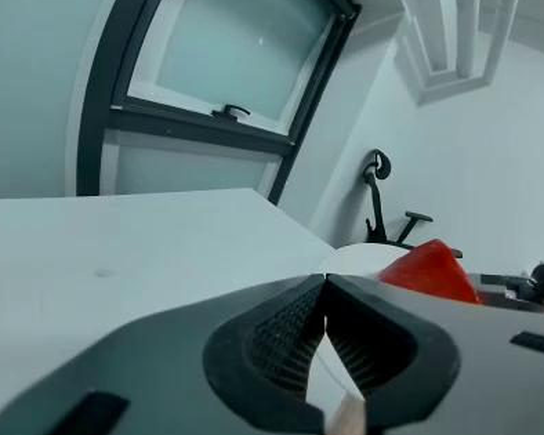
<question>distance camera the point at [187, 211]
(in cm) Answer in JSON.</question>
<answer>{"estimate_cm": 54.4}</answer>
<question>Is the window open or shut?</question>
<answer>It looks shut.</answer>
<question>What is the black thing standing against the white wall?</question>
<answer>It looks like part of a black office chair, with a headrest and an armrest.</answer>
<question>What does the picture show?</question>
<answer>A robot gripper's dark fingers are in front of a white surface and a red object, with a dark-framed window and part of a black chair in a white room behind.</answer>
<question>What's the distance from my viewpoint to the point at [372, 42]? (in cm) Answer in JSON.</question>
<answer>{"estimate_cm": 67.7}</answer>
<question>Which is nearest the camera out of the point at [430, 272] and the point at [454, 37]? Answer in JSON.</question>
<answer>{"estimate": "point at [430, 272]"}</answer>
